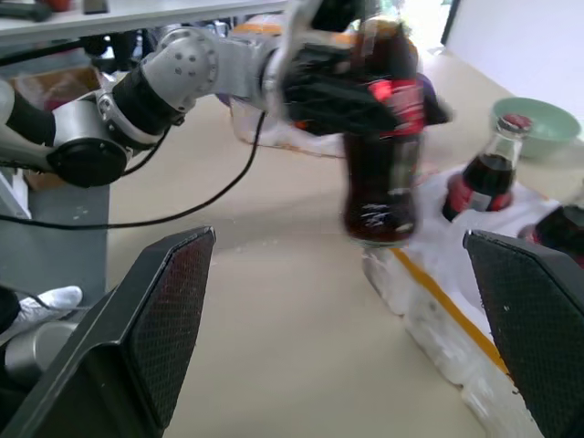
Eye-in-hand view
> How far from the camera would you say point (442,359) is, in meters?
0.321 m
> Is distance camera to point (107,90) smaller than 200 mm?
no
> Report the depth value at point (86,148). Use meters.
0.314 m
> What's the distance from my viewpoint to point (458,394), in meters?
0.320 m
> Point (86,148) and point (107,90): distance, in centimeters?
6.0 cm
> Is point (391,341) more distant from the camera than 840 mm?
no
